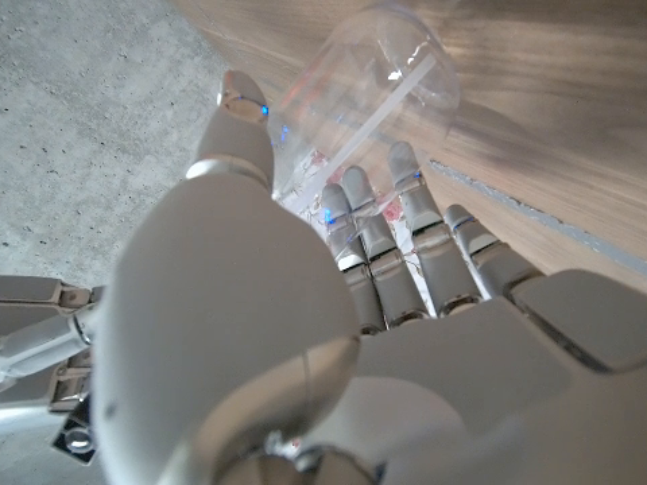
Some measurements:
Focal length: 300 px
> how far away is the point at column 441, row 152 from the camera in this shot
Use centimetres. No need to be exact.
Roughly 24 cm.
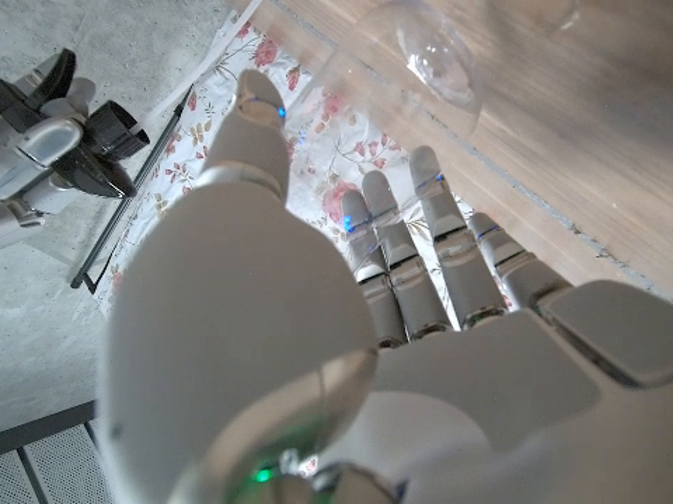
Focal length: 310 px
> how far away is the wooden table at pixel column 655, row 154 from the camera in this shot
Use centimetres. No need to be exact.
Roughly 10 cm.
